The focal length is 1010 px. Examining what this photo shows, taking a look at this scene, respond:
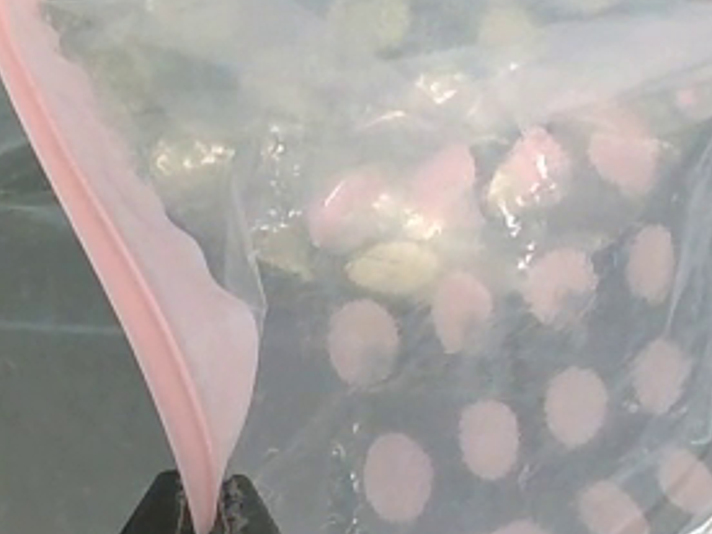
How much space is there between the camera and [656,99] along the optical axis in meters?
0.330

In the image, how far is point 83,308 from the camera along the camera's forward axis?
0.331 m

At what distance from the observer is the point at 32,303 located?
32.7 cm

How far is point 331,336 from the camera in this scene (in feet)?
1.000

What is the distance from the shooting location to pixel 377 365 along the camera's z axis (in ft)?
1.022

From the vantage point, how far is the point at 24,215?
324mm

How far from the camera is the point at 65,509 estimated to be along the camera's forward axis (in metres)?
0.332

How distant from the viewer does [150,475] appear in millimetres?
342
